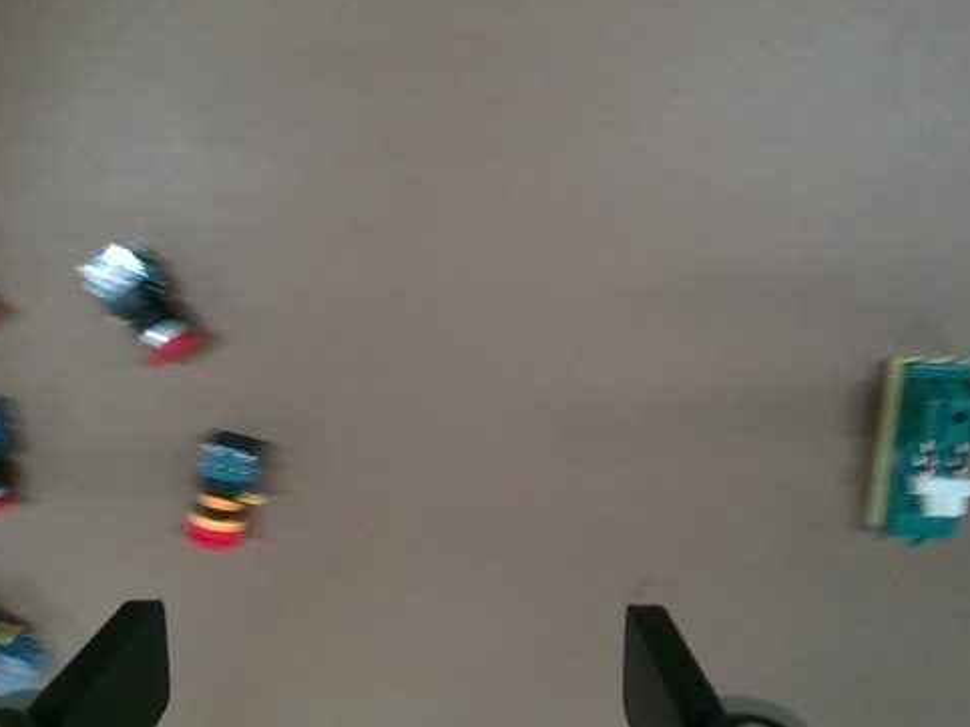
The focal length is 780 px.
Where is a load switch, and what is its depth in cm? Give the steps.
Location: (924, 450)
Edge pixels: (916, 543), (942, 358)
Size in pixels = sqrt((942 - 916)^2 + (543 - 358)^2) = 187 px
True size ≈ 12.6 cm
Depth = focal length * true size / size in pixels = 780 * 12.6 / 187 = 52.6 cm
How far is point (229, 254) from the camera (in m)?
0.520
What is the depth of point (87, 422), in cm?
54.2
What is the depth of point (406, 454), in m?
0.544
